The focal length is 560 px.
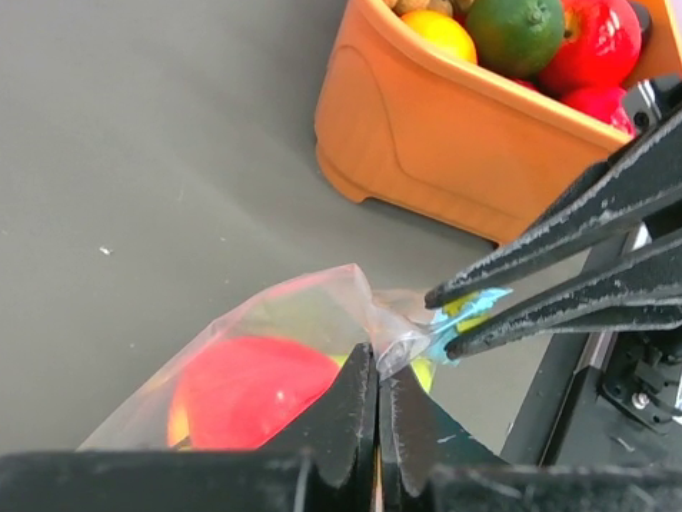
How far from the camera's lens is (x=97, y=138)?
42.2 centimetres

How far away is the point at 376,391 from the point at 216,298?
0.950 ft

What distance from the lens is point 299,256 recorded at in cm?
42.4

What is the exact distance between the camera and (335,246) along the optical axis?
0.439m

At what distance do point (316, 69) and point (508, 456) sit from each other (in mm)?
383

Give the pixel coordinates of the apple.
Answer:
[250, 392]

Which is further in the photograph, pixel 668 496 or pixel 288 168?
pixel 288 168

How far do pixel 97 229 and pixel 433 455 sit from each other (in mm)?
356

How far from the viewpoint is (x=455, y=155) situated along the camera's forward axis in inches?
15.31

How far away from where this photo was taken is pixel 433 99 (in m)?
0.352

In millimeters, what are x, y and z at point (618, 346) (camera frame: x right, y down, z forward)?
(240, 78, 465)

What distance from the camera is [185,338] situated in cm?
36.3

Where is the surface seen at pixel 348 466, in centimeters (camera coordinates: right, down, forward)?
(0.1, 2.7, 7.1)

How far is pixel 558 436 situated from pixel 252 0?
48.7 centimetres

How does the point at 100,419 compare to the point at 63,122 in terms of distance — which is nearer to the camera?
the point at 100,419

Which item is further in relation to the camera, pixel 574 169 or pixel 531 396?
pixel 531 396

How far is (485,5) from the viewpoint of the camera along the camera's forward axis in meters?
0.375

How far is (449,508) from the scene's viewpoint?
33 millimetres
